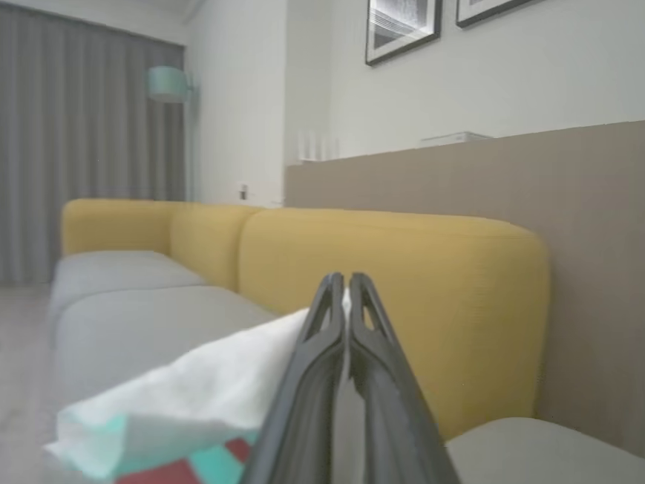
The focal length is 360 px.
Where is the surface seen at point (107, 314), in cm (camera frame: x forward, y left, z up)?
(118.4, 68.5, -23.2)

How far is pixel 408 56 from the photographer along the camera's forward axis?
1573 mm

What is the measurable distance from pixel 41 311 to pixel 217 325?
2025 mm

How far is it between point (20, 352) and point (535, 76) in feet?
7.959

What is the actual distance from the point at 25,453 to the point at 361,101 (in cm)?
185.9

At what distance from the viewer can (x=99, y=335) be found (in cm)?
100.2

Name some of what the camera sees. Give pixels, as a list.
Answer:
- garment (203, 402)

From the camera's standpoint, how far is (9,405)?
1.255 metres

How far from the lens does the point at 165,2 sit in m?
3.046

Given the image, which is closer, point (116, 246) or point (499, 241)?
point (499, 241)

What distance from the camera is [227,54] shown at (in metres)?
2.496

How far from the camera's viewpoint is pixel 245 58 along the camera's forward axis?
2.238 m

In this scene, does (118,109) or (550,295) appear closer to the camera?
(550,295)

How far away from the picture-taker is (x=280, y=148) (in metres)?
1.890

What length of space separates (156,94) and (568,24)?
273.0 centimetres

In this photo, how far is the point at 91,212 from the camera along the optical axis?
239.2cm

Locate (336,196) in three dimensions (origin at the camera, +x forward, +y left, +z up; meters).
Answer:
(1.526, -0.063, 0.189)
